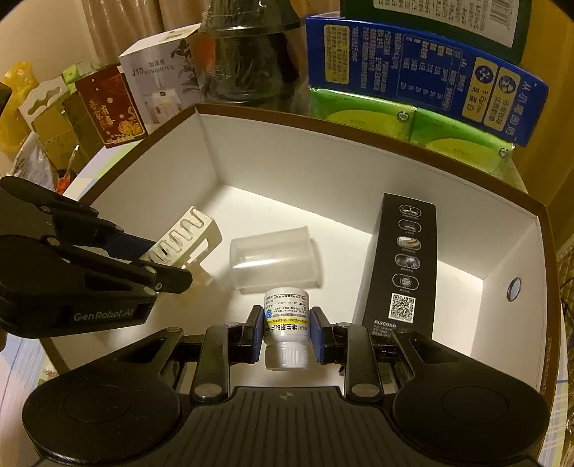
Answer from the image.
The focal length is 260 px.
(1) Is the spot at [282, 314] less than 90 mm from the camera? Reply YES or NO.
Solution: NO.
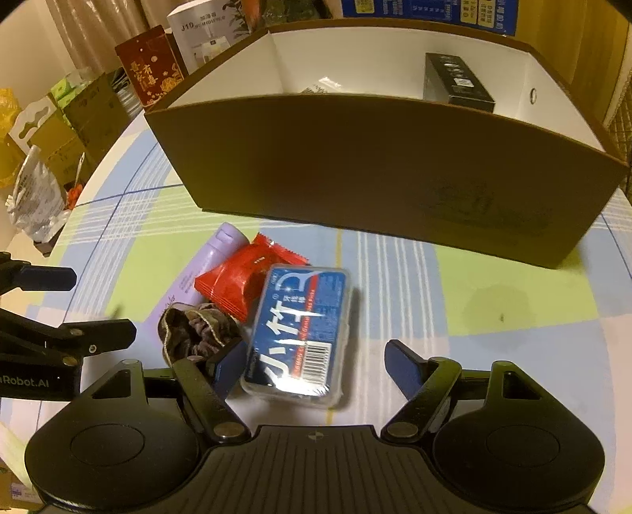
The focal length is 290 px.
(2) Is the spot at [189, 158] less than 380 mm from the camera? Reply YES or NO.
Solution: YES.
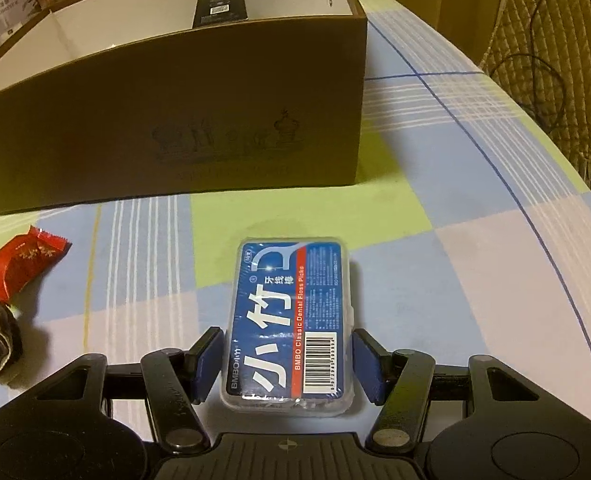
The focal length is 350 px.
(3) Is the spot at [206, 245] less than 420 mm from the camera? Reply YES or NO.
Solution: YES.
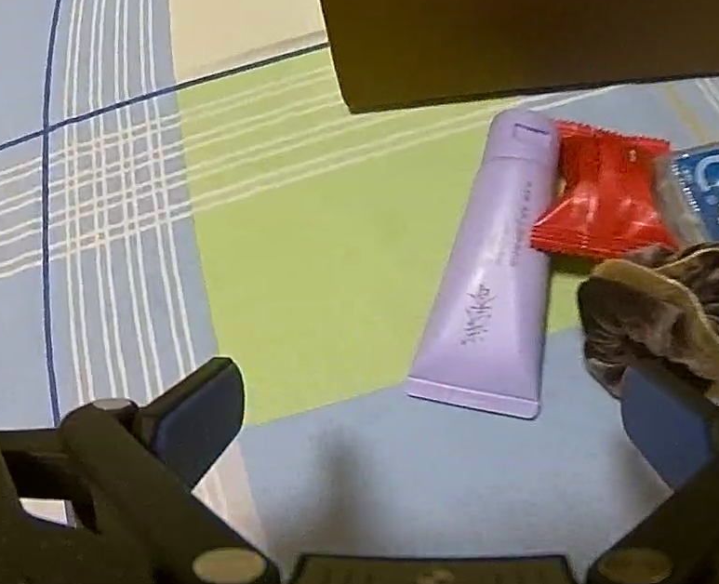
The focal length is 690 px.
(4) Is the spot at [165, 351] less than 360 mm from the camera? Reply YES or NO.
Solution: YES.
